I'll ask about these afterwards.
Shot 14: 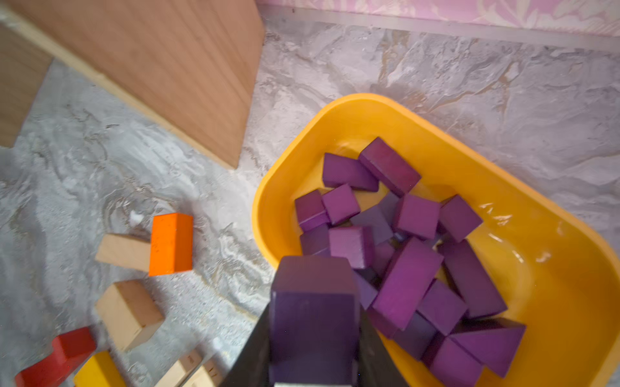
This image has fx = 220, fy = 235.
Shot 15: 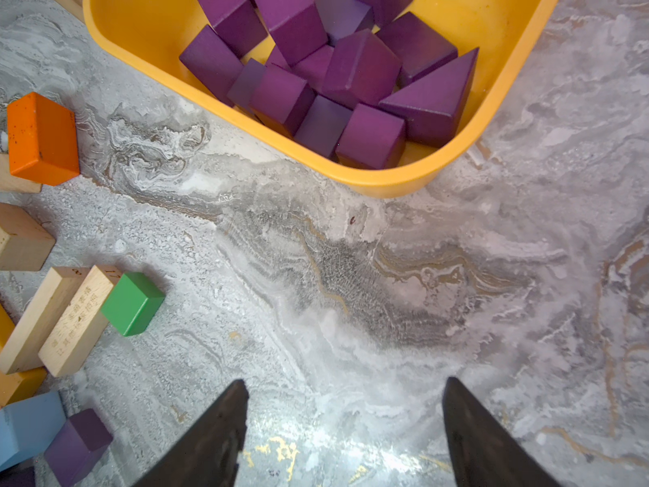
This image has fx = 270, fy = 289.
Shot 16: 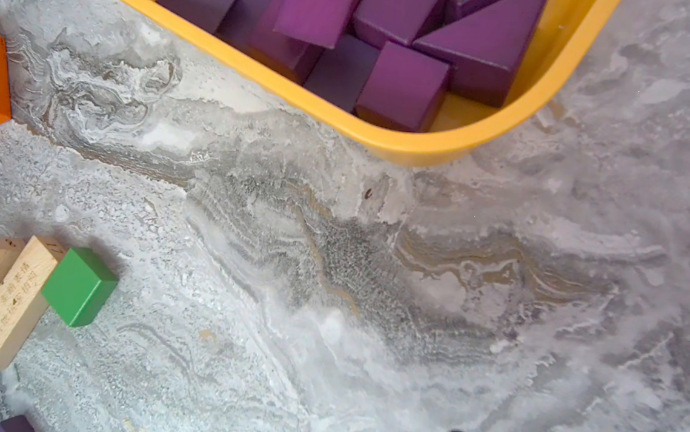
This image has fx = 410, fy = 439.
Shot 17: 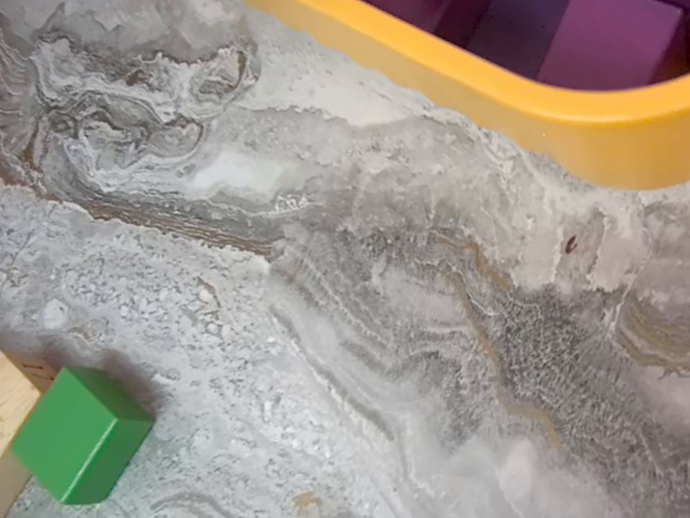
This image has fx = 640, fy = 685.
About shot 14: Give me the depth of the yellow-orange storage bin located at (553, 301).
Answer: 0.171 m
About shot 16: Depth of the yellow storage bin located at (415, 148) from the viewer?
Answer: 0.137 m
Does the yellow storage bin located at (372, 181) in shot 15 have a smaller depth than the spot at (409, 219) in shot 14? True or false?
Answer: True
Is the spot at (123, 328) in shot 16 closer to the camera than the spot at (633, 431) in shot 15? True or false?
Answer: False
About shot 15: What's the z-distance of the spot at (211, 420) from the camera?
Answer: 0.079 m
